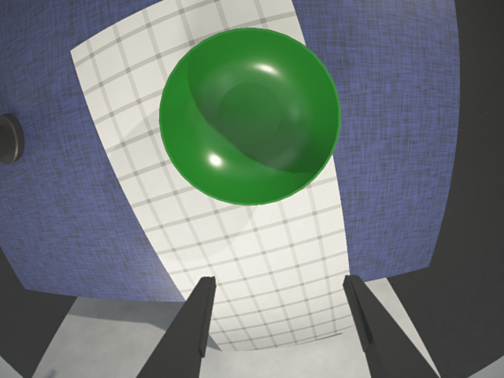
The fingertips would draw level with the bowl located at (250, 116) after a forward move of 25.6 centimeters.
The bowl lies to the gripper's left.
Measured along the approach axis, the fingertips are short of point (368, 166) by 26.5 centimeters.
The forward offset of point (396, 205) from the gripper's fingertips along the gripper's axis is 26.5 centimeters.
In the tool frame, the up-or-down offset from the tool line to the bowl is 1.9 centimeters up.
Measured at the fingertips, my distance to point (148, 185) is 31.0 centimeters.
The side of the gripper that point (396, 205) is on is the right.
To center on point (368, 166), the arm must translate right.
